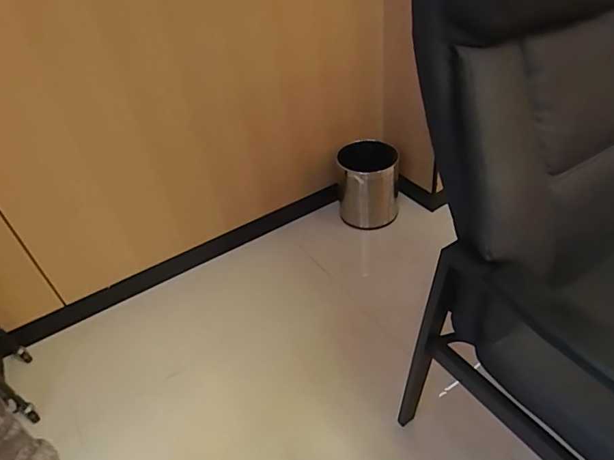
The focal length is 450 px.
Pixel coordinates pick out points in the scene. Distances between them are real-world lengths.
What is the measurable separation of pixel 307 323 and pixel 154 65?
90.4 centimetres

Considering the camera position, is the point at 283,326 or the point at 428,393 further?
the point at 283,326

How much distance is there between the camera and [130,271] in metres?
1.494

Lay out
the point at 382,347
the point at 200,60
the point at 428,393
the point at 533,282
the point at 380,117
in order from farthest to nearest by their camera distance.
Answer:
the point at 380,117
the point at 200,60
the point at 382,347
the point at 428,393
the point at 533,282

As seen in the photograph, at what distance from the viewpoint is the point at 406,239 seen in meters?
1.679

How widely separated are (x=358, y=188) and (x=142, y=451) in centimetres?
101.1

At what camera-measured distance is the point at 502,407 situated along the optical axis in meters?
0.695

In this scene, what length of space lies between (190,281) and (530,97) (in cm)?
126.4

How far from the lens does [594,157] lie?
672 millimetres

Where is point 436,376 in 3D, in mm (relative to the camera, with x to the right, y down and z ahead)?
(337, 381, 1140)

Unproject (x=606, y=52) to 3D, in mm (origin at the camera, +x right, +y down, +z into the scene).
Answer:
(451, -268, 642)

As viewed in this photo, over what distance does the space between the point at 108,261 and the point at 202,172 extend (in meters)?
0.411

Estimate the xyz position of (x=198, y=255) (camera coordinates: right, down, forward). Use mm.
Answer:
(-375, 90, 1593)

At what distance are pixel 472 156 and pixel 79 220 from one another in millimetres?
1180

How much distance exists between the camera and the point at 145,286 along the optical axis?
1.518m

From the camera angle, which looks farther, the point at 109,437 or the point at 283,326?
the point at 283,326

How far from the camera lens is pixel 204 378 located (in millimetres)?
1395

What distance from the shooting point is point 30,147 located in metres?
1.225

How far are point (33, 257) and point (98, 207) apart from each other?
21.4cm

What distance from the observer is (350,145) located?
1.650 meters

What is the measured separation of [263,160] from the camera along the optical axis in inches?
64.96

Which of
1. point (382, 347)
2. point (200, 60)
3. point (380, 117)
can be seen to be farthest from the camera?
point (380, 117)

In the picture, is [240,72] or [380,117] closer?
[240,72]
